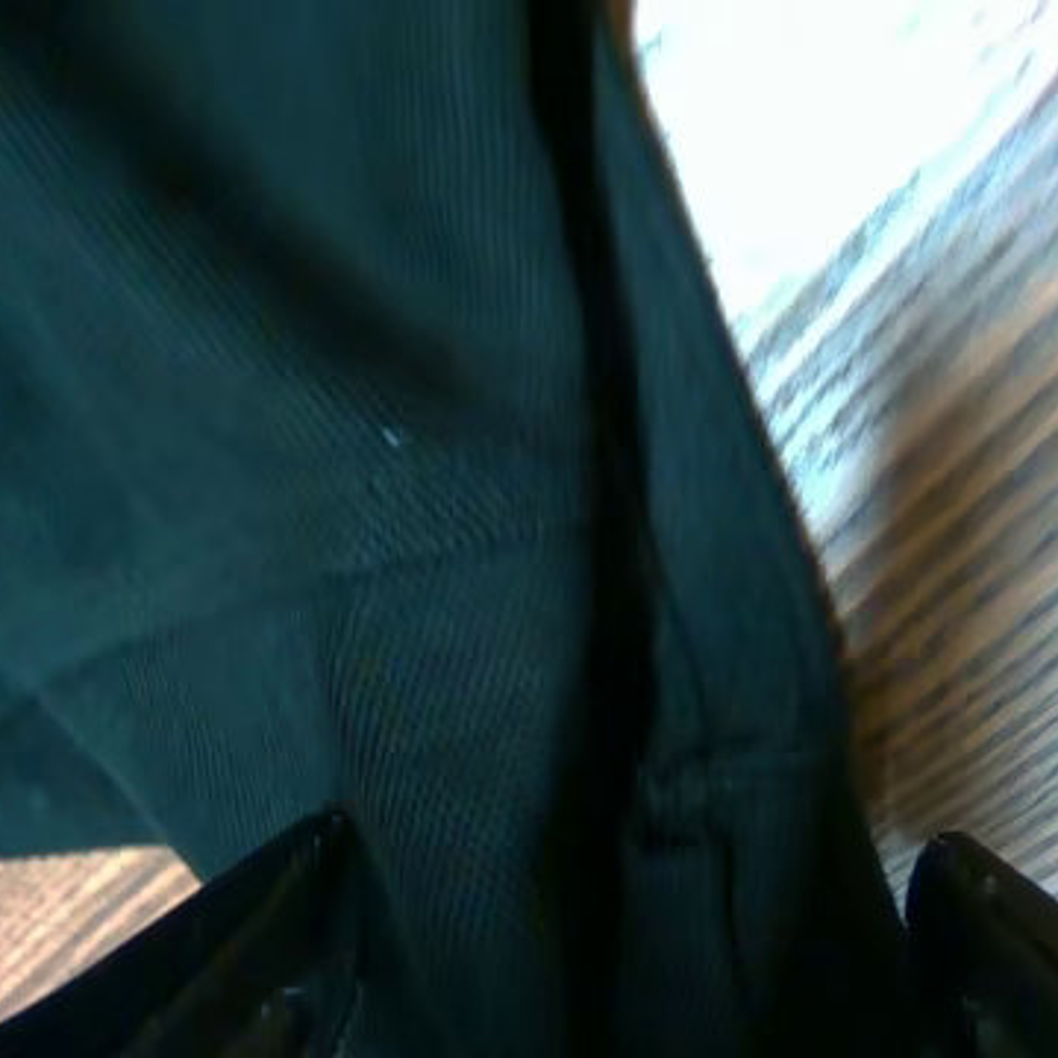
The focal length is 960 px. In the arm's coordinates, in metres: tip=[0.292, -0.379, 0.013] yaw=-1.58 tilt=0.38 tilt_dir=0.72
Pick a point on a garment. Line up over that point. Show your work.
Garment: pixel (242, 498)
Going straight down, the gripper lands at: (643, 850)
Error right in the image: about -0.039 m
Error up in the image: about 0.037 m
Image right, in the arm's axes = (cos(yaw), sin(yaw)) = (cos(-1.58), sin(-1.58)) = (-0.009, -1.000)
Image up, in the arm's axes = (-sin(yaw), cos(yaw)) = (1.000, -0.009)
Move = error right * image right + error up * image up = -0.039 * (-0.009, -1.000) + 0.037 * (1.000, -0.009) = (0.037, 0.039) m
New position = tip + move = (0.292, -0.379) + (0.037, 0.039) = (0.329, -0.340) m
Length of the move = sqrt(0.037^2 + 0.039^2) = 0.054 m
Already lined up (within 0.02 m)? 0.054 >= 0.02, so no
